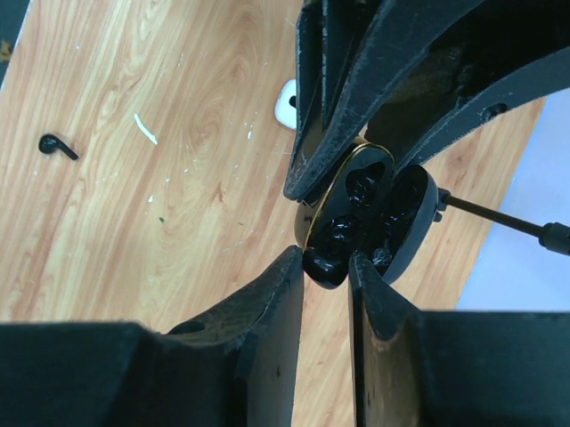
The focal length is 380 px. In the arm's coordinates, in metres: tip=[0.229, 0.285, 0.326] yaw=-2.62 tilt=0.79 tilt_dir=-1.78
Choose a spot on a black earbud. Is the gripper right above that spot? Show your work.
Black earbud: pixel (50, 144)
Going straight down, the gripper lands at: (325, 257)
Error right in the picture ≈ -0.099 m
Error up in the picture ≈ 0.019 m
Picture right, in the arm's axes = (cos(yaw), sin(yaw)) = (cos(-2.62), sin(-2.62)) = (-0.867, -0.498)
Picture up, in the arm's axes = (-sin(yaw), cos(yaw)) = (0.498, -0.867)
Move = error right × picture right + error up × picture up = -0.099 × (-0.867, -0.498) + 0.019 × (0.498, -0.867) = (0.095, 0.033) m
Goal = tip + move = (0.229, 0.285) + (0.095, 0.033) = (0.324, 0.318) m
Distance to move = √(0.095² + 0.033²) = 0.101 m
Lined up (within 0.02 m)? 0.101 ≥ 0.02, so no
